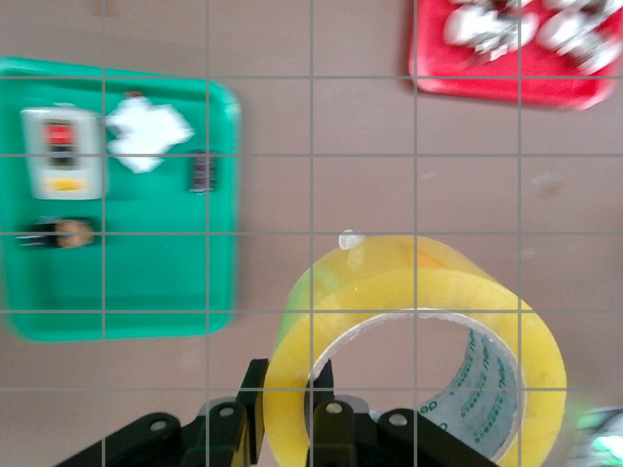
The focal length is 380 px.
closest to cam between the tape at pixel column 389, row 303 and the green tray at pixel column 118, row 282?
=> tape
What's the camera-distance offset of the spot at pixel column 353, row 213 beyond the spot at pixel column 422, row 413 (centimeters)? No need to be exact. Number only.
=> 37
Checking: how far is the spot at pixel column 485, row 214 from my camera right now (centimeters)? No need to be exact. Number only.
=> 62
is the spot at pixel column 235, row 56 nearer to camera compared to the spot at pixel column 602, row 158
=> Yes
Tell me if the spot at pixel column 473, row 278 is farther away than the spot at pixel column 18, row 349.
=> No
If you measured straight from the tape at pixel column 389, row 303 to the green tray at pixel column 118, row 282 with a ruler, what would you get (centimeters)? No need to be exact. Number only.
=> 48
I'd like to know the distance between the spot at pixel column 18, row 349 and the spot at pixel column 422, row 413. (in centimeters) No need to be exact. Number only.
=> 55
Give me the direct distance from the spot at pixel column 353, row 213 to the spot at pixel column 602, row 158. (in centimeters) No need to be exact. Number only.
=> 46
